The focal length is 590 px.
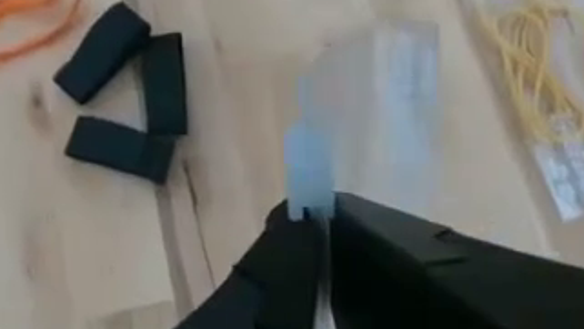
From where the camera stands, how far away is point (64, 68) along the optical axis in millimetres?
283

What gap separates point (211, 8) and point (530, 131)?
0.575 feet

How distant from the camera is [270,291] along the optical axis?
0.070 m

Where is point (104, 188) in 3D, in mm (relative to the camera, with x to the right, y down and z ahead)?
(-91, 11, 282)

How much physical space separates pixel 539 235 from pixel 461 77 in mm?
86

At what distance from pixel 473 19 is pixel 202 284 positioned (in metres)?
0.196

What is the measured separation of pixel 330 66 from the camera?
30.5cm

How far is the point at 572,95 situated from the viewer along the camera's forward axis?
1.006 feet

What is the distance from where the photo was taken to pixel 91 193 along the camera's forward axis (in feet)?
0.923

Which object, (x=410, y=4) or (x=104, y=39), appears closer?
(x=104, y=39)

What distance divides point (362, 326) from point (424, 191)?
0.745 ft

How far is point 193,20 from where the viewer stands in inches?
12.13

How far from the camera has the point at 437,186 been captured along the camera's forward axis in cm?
29.0

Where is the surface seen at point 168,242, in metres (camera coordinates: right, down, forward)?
(-0.058, 0.036, 0.277)

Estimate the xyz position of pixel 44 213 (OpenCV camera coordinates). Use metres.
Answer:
(-0.118, 0.023, 0.277)

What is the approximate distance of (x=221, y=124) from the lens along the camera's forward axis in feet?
0.963

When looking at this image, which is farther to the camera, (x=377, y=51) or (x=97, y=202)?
(x=377, y=51)

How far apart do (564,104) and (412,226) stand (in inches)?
10.00

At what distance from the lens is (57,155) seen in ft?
0.936

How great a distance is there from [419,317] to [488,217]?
233mm

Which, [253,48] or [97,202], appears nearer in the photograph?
[97,202]
